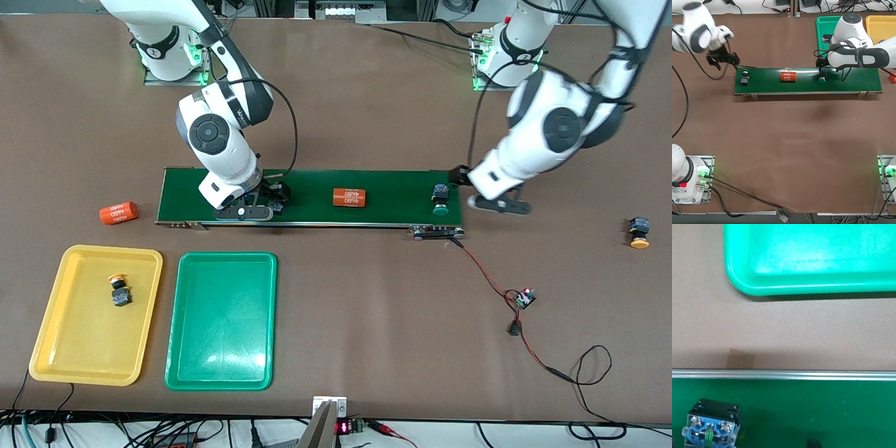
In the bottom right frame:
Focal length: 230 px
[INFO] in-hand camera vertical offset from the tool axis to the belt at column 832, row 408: 2.4 cm up
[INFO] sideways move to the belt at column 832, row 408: 6.7 cm right
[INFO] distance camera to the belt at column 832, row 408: 17.0 cm
